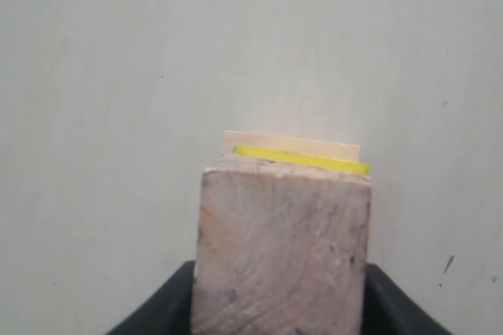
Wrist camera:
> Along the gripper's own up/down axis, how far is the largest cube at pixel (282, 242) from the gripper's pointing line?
0.026 metres up.
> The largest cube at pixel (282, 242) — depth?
0.095 metres.
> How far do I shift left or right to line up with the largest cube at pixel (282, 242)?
0.001 metres left.
